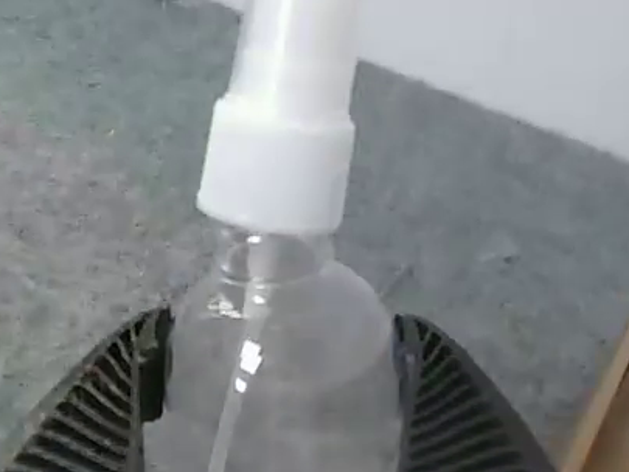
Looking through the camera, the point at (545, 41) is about 40.4 cm away.
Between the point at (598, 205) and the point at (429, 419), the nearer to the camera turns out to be the point at (429, 419).
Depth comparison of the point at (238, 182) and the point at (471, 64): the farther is the point at (471, 64).
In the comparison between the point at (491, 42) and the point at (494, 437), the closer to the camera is the point at (494, 437).
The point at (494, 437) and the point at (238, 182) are 5.4 cm apart.
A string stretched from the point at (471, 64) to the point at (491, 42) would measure 2.1 cm.
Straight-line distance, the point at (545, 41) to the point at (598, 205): 10.0 cm.
